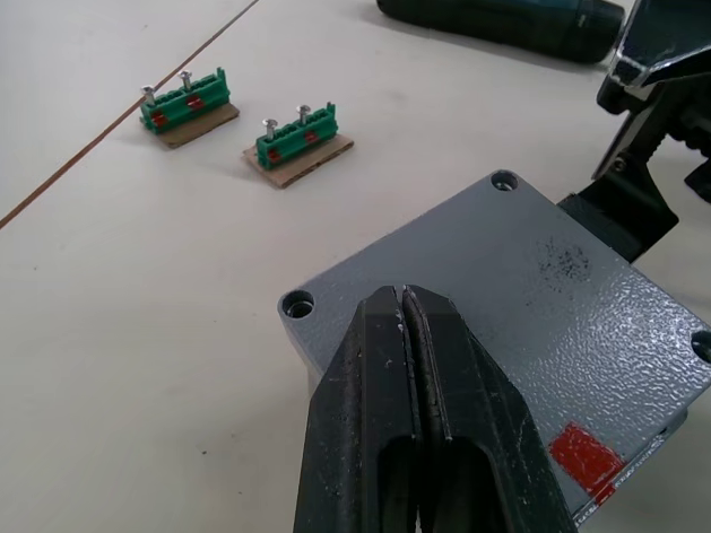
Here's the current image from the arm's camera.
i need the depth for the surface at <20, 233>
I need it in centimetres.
~18.4 cm
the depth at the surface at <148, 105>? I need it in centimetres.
~21.6 cm
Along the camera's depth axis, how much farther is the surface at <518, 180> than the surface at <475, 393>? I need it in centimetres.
~7.3 cm
